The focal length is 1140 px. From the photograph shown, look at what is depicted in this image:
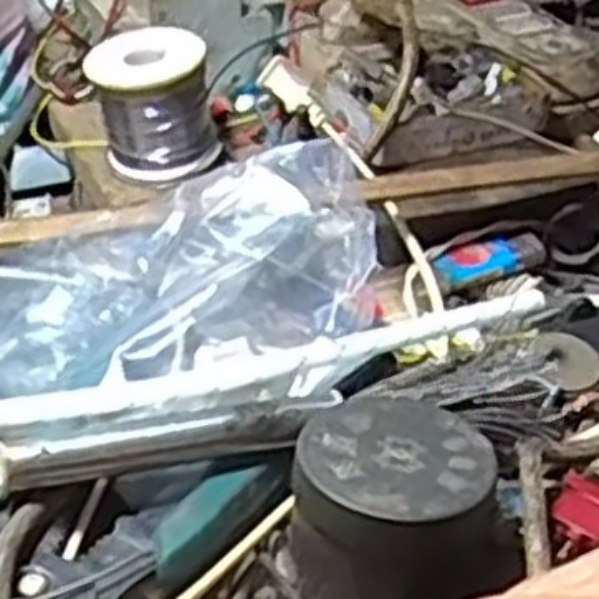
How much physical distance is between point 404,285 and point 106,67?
6.17 inches

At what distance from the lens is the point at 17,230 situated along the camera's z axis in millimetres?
417

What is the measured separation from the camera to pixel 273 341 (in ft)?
1.21

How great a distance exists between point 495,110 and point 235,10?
0.14 metres

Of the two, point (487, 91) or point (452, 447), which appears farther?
point (487, 91)

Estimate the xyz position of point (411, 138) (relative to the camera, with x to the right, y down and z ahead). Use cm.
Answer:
(5.0, -7.2, 50.6)

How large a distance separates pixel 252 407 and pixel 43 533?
7.2 centimetres

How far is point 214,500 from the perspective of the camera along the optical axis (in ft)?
1.13

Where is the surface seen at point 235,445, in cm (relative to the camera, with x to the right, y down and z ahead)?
(-2.0, 4.5, 35.2)

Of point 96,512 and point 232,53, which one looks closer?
point 96,512

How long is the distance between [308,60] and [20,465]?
302 mm

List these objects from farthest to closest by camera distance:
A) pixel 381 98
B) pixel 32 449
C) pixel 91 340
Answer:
pixel 381 98
pixel 91 340
pixel 32 449

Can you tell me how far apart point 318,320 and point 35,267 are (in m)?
0.11

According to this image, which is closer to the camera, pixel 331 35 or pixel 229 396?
pixel 229 396

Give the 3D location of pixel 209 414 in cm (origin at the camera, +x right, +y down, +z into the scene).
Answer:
(-2.8, 3.6, 35.5)

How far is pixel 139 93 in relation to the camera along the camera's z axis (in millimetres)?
478

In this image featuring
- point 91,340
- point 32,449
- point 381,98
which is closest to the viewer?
point 32,449

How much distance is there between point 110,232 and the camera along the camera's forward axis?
0.42 meters

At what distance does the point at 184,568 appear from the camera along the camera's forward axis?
0.33 metres

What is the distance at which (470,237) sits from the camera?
47.6 centimetres

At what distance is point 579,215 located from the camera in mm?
495

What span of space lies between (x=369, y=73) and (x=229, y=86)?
0.243ft

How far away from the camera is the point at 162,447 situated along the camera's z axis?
0.34 metres
